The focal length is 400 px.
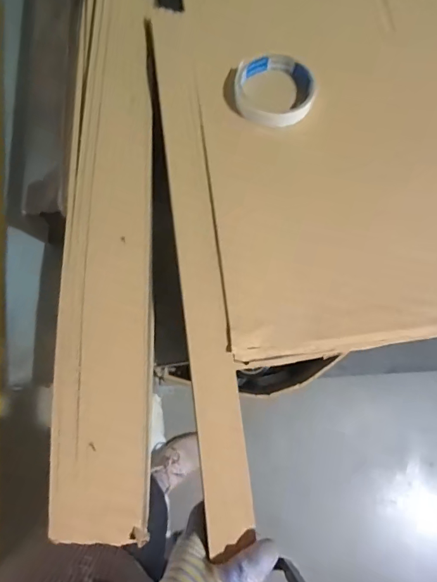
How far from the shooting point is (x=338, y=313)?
1.295 feet

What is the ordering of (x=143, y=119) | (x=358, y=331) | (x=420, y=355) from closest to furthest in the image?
(x=358, y=331)
(x=143, y=119)
(x=420, y=355)

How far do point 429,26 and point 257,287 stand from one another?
495 mm

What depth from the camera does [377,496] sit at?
1.260 meters

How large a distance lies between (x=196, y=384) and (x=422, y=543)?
1236 millimetres

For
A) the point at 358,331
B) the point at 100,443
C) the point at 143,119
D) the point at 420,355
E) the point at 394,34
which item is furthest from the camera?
the point at 420,355

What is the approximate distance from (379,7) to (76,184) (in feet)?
1.737

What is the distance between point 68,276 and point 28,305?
99 mm

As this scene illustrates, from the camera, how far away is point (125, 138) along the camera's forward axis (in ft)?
1.407

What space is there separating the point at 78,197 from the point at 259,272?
0.641ft

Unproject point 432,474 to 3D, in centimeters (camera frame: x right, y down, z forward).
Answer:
(64.4, 55.4, 121.8)

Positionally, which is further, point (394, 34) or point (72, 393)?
point (394, 34)

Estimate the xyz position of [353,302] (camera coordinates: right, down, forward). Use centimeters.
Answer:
(13.3, 1.2, 39.9)

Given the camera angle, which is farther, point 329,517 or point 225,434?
point 329,517

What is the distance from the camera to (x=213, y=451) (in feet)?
1.154

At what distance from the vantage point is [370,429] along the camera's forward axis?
1262 millimetres

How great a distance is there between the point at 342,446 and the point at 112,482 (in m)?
1.111

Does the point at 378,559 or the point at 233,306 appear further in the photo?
the point at 378,559

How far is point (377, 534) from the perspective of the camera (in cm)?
124.9

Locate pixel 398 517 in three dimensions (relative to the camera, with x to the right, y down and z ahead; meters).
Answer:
(0.547, 0.692, 1.233)

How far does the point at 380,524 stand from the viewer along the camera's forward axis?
4.100 feet

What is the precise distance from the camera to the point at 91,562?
21.48 inches

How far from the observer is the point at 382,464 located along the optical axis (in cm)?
125.6
